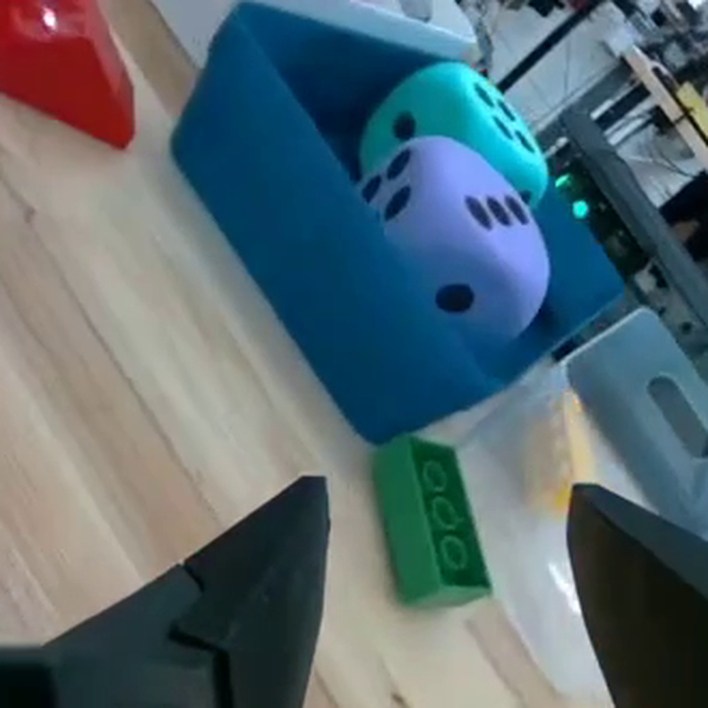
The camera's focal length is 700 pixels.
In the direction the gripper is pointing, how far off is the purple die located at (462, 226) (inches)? 7
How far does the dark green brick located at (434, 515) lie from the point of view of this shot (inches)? 11
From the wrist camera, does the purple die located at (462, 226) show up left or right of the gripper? right
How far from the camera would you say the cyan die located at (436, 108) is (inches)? 15
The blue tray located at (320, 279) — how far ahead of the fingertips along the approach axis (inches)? 7
